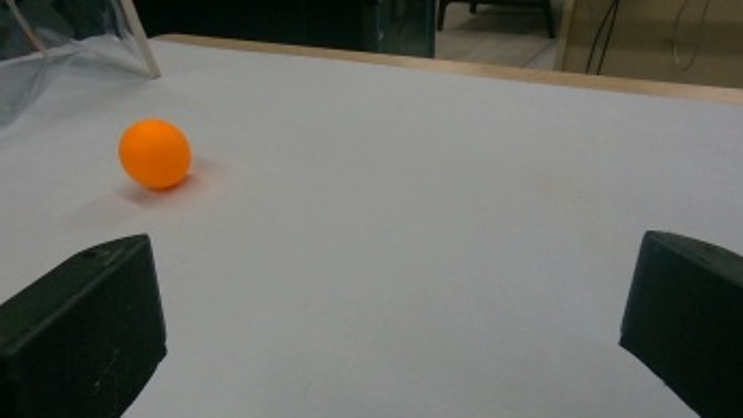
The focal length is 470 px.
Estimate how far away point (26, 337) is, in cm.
5.7
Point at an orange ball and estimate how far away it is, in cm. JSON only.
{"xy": [156, 151], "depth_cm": 26.6}
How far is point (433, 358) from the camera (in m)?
0.169
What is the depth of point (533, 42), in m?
2.597
